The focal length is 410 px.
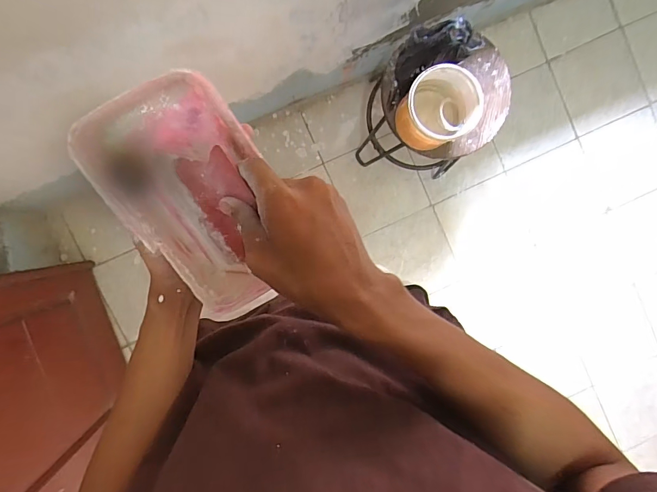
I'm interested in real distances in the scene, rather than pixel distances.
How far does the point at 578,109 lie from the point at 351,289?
65.95 inches

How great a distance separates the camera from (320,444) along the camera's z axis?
10.74 inches

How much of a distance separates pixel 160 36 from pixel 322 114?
81.7cm

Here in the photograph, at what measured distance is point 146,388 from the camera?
1.212 feet

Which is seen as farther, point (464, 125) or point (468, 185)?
point (468, 185)

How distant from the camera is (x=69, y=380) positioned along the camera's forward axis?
1097 millimetres

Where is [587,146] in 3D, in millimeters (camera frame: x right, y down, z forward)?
(982, -376, 1550)

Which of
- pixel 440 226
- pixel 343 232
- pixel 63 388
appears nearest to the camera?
pixel 343 232

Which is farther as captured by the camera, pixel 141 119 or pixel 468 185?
pixel 468 185

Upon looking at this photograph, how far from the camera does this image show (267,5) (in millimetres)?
766

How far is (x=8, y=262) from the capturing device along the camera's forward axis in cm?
122.8

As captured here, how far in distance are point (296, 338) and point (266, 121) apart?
1.218m

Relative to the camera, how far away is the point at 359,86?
1.462 metres

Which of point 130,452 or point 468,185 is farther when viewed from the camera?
point 468,185

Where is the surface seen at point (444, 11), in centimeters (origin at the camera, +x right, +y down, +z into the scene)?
(33.7, -68.2, 118.8)

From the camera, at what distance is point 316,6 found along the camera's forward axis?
854mm

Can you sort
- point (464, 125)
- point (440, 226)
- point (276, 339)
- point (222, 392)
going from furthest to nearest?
1. point (440, 226)
2. point (464, 125)
3. point (276, 339)
4. point (222, 392)

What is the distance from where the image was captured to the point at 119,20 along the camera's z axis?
0.655m

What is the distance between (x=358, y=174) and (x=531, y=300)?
3.035ft

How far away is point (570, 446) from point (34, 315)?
4.035ft

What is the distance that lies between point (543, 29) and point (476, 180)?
0.627 metres

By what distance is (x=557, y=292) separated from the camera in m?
1.710

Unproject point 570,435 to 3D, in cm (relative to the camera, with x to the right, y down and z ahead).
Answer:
(18.3, 14.4, 30.9)
